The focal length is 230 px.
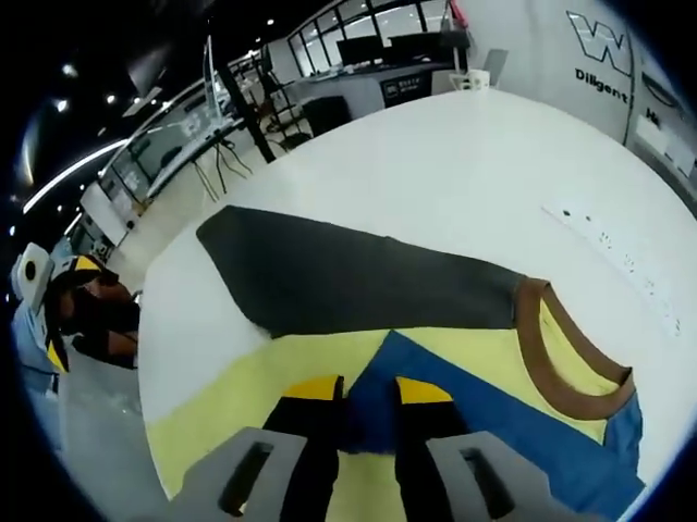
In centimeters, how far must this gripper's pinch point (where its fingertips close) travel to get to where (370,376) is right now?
1.9

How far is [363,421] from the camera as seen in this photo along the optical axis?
124 mm

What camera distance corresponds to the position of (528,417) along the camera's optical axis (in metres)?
0.095

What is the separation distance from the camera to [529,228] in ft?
0.583

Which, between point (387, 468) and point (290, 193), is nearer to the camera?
point (387, 468)

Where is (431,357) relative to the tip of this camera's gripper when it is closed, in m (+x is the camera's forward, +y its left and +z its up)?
(0.011, -0.034, 0.000)

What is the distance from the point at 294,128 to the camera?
307.6 centimetres

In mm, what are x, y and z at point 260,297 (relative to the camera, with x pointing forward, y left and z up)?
(206, 98, -23)

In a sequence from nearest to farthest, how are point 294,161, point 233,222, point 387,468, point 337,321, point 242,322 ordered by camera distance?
point 387,468 < point 337,321 < point 242,322 < point 233,222 < point 294,161

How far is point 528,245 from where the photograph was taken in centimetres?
16.8

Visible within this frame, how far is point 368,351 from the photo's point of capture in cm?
15.2

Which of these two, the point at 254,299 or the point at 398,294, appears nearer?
the point at 398,294

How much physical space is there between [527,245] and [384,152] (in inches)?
9.67

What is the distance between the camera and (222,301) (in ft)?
0.729

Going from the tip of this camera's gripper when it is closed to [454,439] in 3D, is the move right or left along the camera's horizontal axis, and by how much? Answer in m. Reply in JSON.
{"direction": "right", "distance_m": 0.018}

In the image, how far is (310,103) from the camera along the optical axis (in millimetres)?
1904

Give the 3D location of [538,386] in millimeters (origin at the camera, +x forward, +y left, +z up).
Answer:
(104, -115, -74)

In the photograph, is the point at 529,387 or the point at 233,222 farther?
the point at 233,222

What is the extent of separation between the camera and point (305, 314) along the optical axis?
0.596ft

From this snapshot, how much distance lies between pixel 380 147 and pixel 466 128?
0.168m

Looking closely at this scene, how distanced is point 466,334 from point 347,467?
120 mm

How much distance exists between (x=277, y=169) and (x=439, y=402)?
0.443m

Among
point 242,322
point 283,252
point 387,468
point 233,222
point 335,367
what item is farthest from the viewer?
point 233,222

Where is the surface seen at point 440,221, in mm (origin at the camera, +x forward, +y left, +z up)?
(209, -75, 50)

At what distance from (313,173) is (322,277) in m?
0.212

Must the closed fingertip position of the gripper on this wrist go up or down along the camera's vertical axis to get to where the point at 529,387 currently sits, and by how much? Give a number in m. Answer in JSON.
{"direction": "down", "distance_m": 0.019}

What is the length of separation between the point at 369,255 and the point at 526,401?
17.1cm
